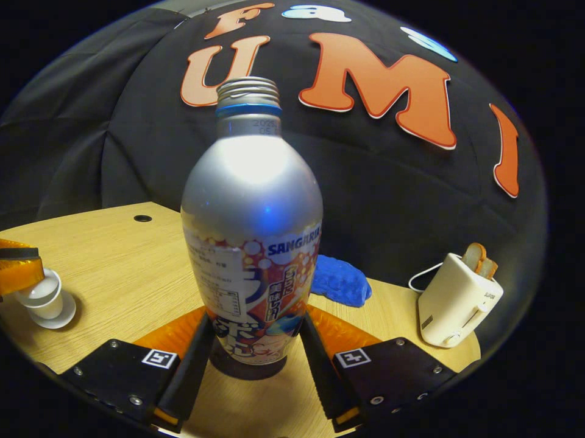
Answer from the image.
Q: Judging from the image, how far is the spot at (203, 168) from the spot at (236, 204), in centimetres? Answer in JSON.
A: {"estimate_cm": 2.4}
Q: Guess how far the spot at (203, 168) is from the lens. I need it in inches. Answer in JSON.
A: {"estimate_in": 2.8}
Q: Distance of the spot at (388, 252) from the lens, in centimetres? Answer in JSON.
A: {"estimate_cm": 43.3}
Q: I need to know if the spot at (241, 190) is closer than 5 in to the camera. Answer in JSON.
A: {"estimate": true}
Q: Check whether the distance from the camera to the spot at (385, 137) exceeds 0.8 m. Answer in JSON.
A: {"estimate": false}
